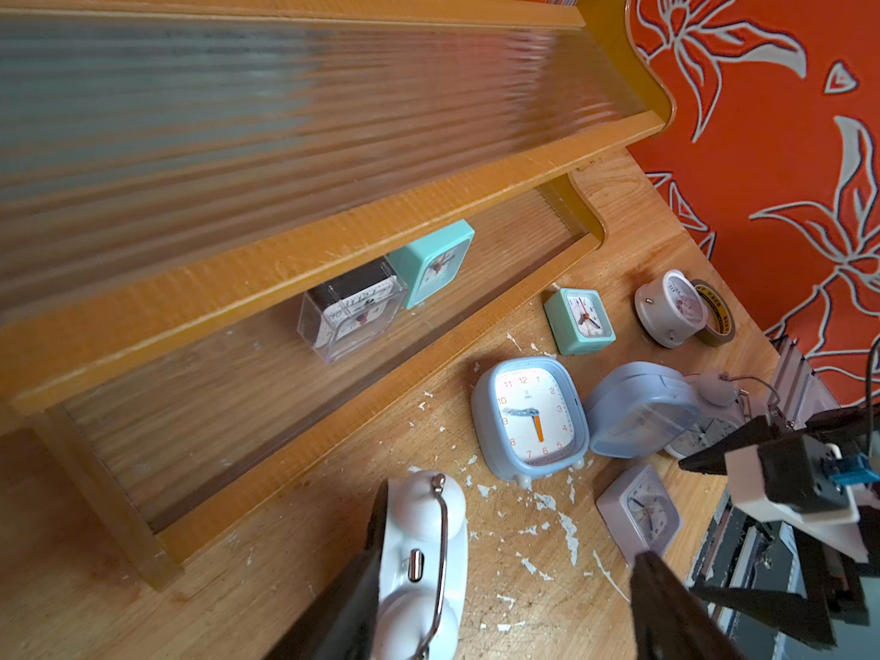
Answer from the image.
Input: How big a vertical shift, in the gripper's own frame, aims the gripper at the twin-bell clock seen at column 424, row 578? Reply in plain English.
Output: Moving 8.7 centimeters down aligns it.
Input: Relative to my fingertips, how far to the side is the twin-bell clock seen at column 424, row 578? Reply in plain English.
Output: Maybe 3.5 centimeters left.
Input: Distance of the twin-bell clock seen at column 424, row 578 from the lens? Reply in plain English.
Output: I'd estimate 18.6 centimeters.
